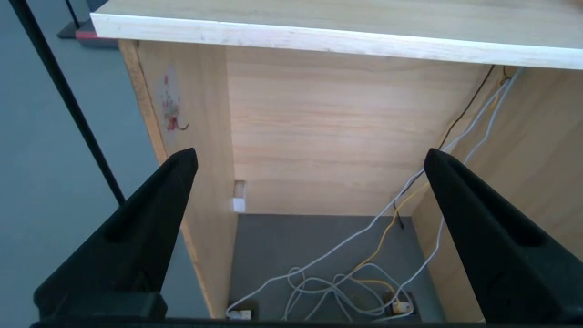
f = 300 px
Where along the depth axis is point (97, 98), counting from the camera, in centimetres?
About 154.5 centimetres.
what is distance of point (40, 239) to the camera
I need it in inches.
It's about 41.6 inches away.
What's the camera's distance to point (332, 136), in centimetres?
Estimated at 97.4 centimetres.
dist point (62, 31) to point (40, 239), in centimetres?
The distance is about 141.3 centimetres.
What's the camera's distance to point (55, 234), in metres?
That's 1.071 metres.
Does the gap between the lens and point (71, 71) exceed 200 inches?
No
